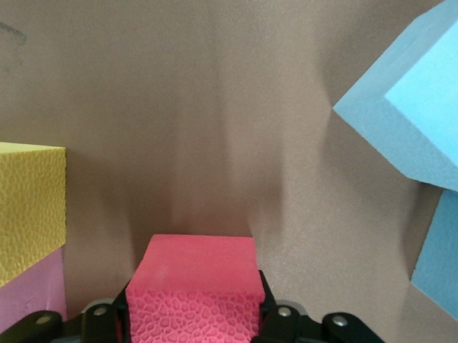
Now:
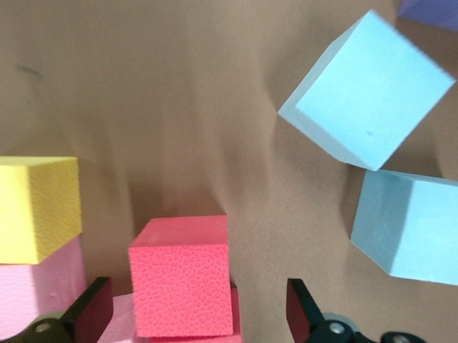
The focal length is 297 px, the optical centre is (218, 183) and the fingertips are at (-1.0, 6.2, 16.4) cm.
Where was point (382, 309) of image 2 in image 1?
out of view
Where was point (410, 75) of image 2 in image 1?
out of view
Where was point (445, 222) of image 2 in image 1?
out of view
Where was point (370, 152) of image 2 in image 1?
out of view
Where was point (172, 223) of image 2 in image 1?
[184, 246]
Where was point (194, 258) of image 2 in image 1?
[217, 309]
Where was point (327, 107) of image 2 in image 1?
[433, 99]
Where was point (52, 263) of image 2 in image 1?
[17, 288]
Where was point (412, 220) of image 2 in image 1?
out of view
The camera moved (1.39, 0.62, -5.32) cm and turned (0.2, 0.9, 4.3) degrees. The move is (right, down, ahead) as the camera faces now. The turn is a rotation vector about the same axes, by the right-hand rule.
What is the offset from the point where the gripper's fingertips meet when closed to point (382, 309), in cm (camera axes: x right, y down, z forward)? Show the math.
Match in image 1: out of view, so can't triangulate
Depth by eye ≈ 24.3 cm
Right of the camera ≈ 13.7 cm
Down from the camera ≈ 10.5 cm
Offset = (right, down, depth) - fingertips = (13.7, 10.5, 24.3) - (-1.0, 6.2, 16.4) = (14.7, 4.3, 7.9) cm
Between the fingers? no
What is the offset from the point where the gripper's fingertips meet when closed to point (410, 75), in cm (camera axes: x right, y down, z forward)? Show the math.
Match in image 1: out of view, so can't triangulate
Depth by eye ≈ 15.6 cm
Right of the camera ≈ 10.3 cm
Down from the camera ≈ -5.8 cm
Offset = (right, down, depth) - fingertips = (10.3, -5.8, 15.6) - (-1.0, 6.2, 16.4) = (11.3, -12.0, -0.8) cm
Between the fingers? no
